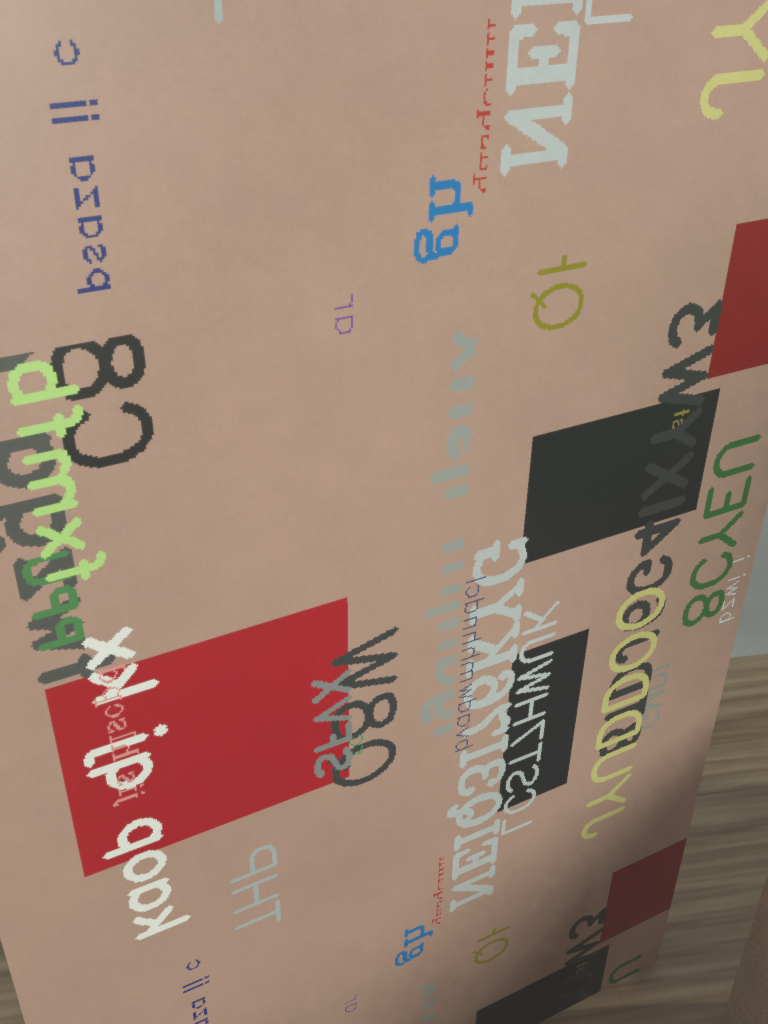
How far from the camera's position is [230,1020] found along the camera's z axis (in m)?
0.253

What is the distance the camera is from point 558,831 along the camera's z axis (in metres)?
0.281

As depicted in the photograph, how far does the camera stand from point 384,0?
15.1 centimetres

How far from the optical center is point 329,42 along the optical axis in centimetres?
15.0

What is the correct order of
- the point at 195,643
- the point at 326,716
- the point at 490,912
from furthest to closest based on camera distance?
the point at 490,912
the point at 326,716
the point at 195,643

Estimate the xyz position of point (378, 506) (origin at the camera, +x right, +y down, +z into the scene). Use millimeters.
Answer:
(-1, -1, 196)

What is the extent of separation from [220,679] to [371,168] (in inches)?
3.74

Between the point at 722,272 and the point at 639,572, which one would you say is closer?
the point at 722,272

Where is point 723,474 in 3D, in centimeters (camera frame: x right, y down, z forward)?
(7.6, -0.8, 24.0)

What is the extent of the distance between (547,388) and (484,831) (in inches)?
4.72

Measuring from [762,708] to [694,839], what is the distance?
8.3cm

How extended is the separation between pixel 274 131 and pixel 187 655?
0.091 m

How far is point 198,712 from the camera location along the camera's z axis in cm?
20.0

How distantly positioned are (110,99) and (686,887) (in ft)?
1.080

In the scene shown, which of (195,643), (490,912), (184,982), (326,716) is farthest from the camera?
(490,912)

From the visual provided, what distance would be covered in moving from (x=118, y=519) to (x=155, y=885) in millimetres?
88

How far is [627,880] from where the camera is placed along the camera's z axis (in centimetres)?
31.2

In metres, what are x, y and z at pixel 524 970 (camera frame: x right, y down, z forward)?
(0.040, 0.132, 0.309)

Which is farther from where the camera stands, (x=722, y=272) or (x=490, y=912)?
(x=490, y=912)

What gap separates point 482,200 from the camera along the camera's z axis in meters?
0.175

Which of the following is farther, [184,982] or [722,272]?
[184,982]

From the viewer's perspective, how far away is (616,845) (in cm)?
29.9

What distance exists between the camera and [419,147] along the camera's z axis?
0.541 ft
